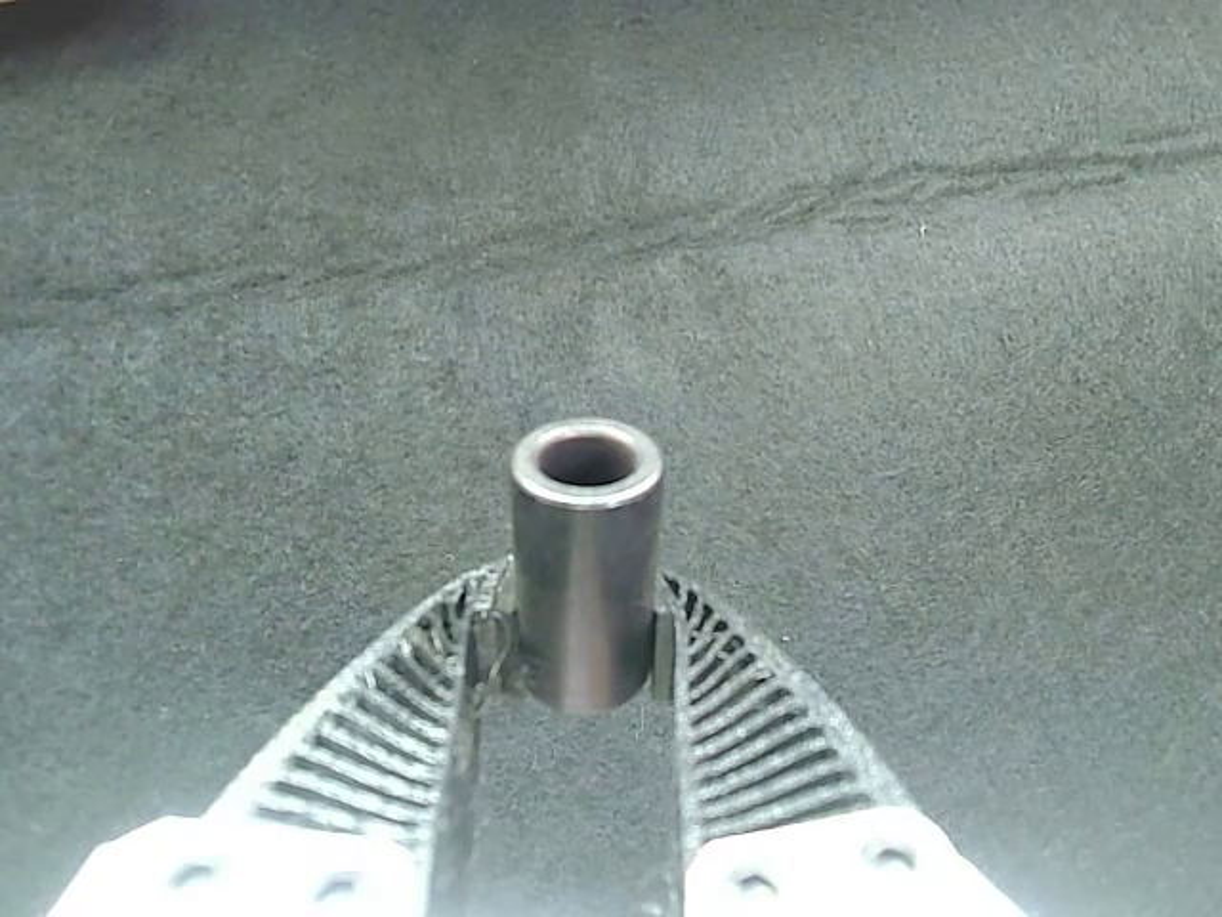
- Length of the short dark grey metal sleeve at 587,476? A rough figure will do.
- 4 centimetres
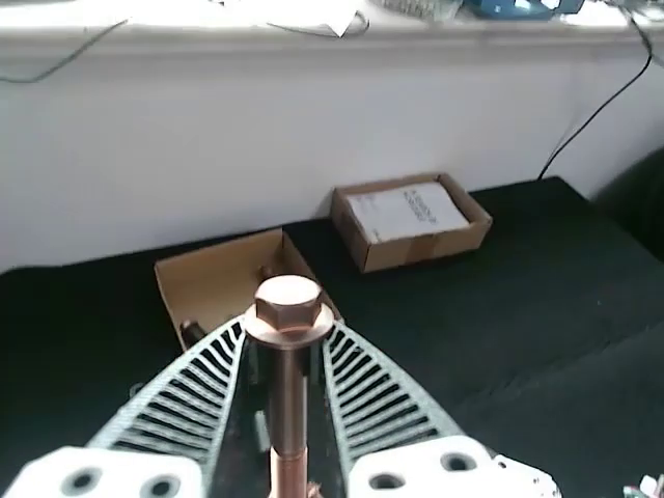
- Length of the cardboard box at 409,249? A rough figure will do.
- 19 centimetres
